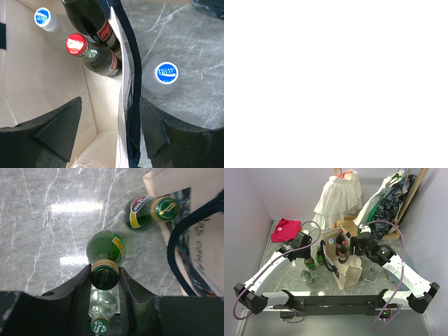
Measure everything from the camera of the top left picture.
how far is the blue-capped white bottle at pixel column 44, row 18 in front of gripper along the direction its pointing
13.4 centimeters ahead.
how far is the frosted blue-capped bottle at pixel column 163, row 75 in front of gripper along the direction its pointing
4.4 centimeters ahead.
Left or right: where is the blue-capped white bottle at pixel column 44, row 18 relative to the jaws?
left
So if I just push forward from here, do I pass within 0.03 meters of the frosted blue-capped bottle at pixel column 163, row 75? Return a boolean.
False
